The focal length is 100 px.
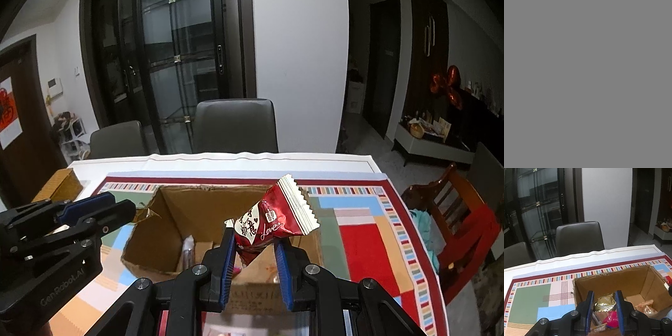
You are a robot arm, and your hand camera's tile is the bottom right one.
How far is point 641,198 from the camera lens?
256.2 centimetres

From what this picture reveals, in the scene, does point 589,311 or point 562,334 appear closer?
point 562,334

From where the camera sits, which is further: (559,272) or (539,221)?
(539,221)

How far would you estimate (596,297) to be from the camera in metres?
0.29

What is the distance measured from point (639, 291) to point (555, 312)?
0.32 m

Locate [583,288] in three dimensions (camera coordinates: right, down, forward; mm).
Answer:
(-15, 100, 274)

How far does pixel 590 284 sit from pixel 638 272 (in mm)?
142

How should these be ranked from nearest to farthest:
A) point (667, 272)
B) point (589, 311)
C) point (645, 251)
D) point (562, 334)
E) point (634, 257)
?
point (562, 334)
point (589, 311)
point (667, 272)
point (634, 257)
point (645, 251)

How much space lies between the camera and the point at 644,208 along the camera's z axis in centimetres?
247.1

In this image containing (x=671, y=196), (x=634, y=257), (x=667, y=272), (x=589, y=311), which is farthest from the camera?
(x=671, y=196)

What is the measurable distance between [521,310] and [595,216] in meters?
1.17

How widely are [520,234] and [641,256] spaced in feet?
5.39

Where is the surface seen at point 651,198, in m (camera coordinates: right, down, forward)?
(1.521, -1.469, 2.064)

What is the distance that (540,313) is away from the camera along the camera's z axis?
1.043 ft

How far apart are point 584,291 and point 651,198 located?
282.6 cm

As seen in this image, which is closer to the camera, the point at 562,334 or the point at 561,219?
the point at 562,334

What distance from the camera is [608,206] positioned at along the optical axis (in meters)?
1.16

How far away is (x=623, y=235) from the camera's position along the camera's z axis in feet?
4.53

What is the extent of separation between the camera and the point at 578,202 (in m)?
1.11

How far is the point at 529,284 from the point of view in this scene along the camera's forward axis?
45.6cm

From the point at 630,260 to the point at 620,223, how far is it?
897 millimetres

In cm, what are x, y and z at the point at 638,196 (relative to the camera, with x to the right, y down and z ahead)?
(148.1, -182.4, 266.0)

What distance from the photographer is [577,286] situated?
26.5 cm
